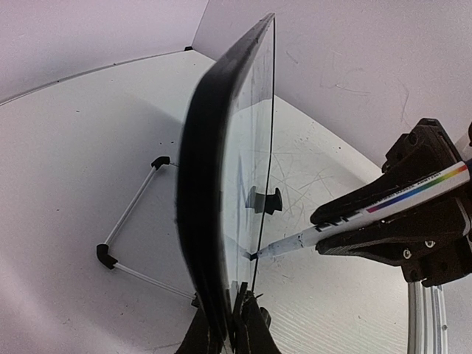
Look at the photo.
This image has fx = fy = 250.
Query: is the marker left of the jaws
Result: no
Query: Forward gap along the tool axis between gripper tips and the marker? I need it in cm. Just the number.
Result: 1.9
